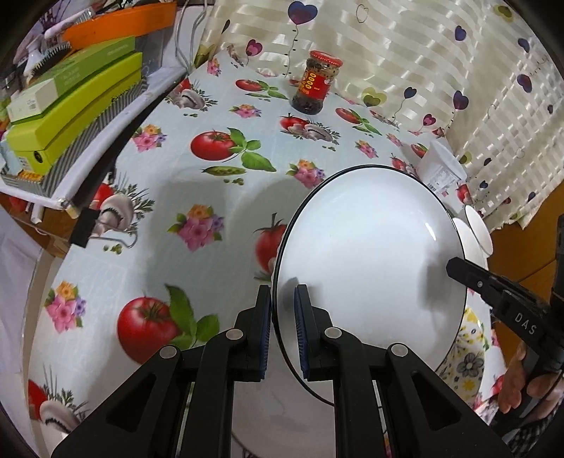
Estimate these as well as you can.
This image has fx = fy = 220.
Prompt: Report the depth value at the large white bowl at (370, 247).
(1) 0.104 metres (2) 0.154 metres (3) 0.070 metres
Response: 2

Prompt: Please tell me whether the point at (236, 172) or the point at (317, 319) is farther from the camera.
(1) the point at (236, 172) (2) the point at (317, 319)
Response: 1

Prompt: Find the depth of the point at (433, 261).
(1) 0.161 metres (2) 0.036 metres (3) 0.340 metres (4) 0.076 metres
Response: 1

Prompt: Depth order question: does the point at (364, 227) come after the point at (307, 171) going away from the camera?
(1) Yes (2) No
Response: 2

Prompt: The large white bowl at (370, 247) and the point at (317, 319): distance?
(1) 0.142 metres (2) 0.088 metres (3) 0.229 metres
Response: 2

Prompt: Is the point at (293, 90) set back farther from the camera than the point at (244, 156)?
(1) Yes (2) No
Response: 1

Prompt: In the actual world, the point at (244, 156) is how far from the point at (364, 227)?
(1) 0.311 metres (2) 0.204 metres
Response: 2

